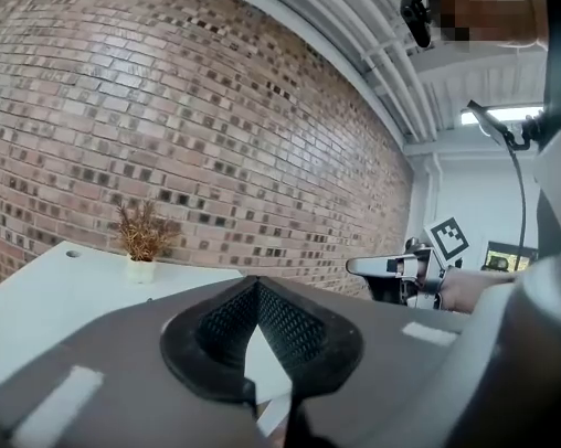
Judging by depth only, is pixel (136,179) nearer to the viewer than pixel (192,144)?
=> yes
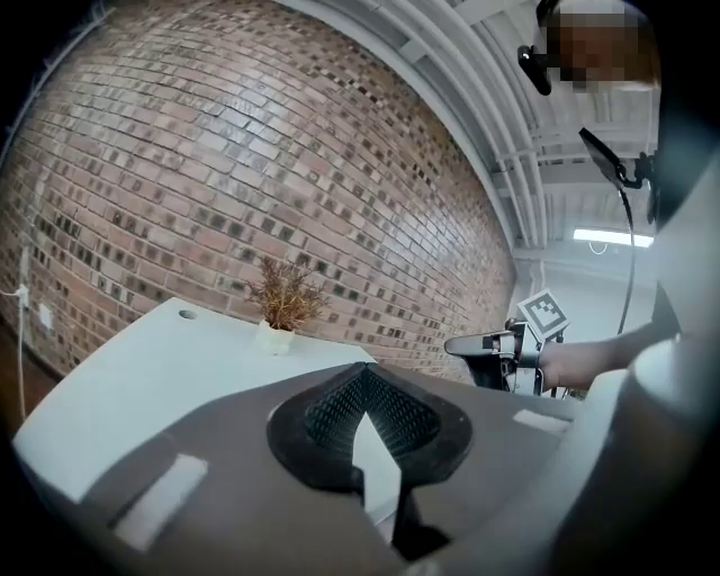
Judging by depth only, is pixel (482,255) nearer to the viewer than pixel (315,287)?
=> no
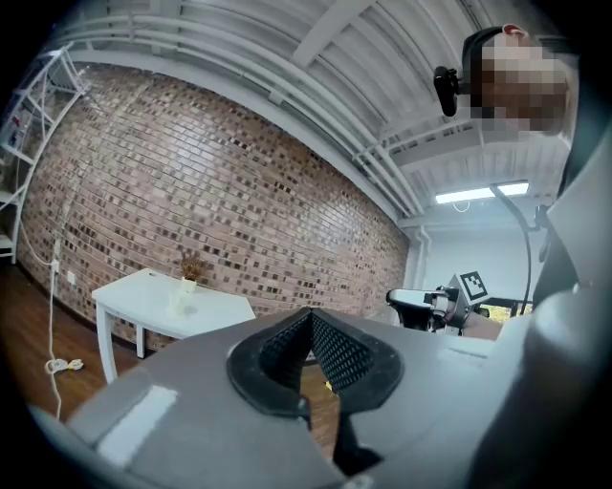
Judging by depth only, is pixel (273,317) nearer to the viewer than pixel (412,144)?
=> yes
